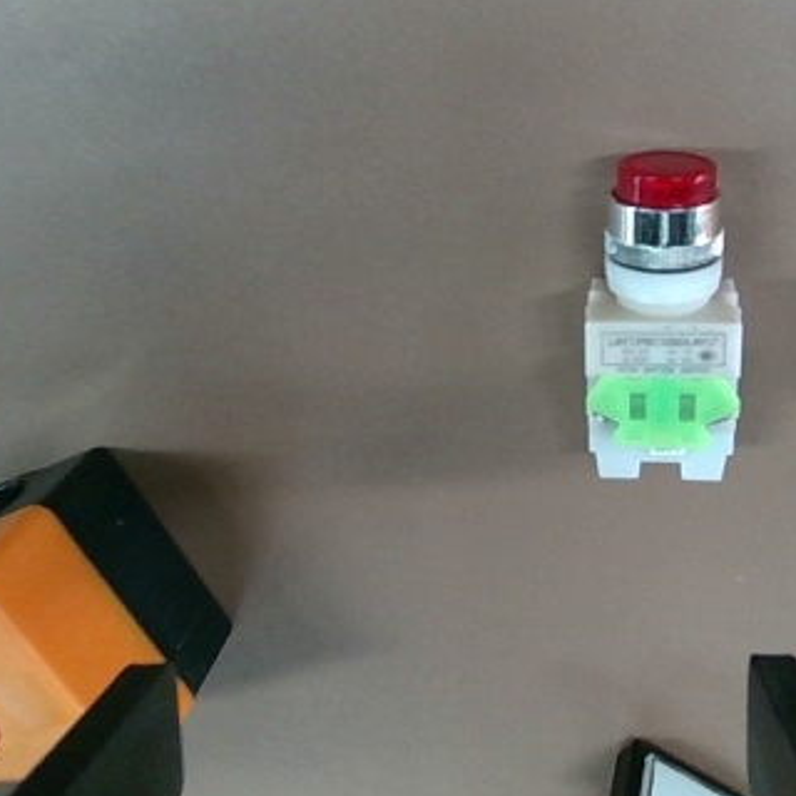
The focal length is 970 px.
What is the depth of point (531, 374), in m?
0.263
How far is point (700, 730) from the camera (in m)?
0.309
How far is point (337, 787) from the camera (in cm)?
33.9
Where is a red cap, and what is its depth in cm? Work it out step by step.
Location: (652, 180)
Endpoints: (618, 180), (715, 180)
Apparent span = 715 - 618 = 97 px
Actual span ≈ 2.2 cm
Depth = focal length · actual span / apparent span = 970 · 2.2 / 97 = 22.0 cm
